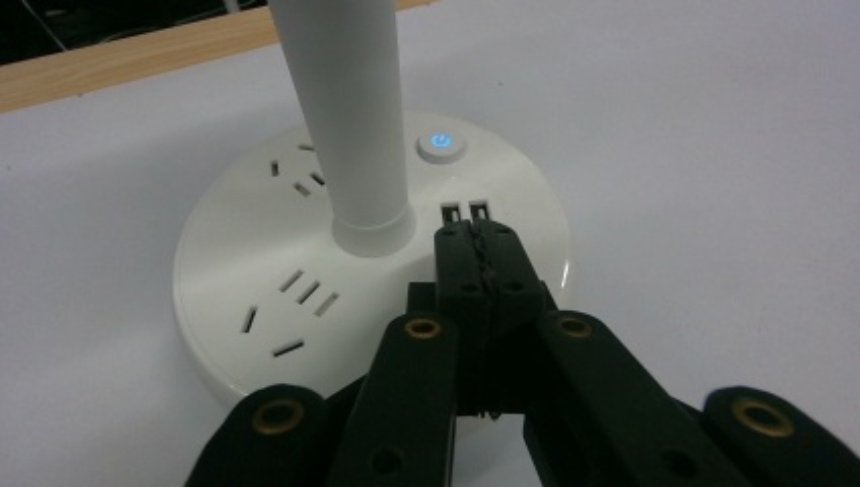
I'd like to know the width of the blue-lit button @ (441, 147). (Unit: millimeters) 16 millimetres.
distance camera the blue-lit button @ (441, 147)
(Unit: millimeters) 147 millimetres.
